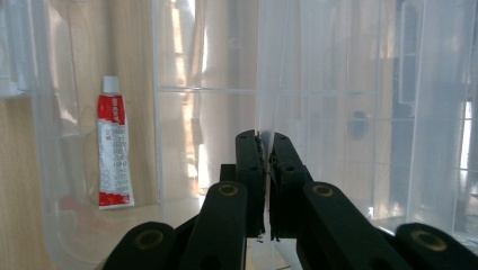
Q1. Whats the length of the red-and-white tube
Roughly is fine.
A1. The span of the red-and-white tube along its longest direction is 5 inches.

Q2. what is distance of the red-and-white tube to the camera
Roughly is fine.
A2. The photo places the red-and-white tube at a depth of 10 inches.

